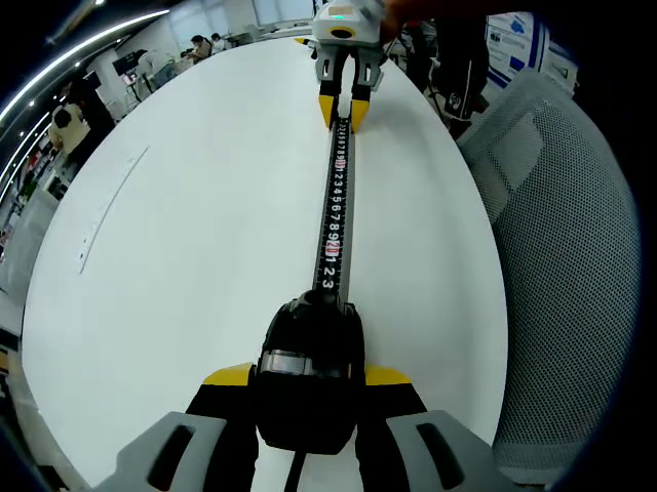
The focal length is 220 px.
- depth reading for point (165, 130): 14 in
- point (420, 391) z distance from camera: 5 in
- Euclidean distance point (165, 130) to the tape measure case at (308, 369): 22 in
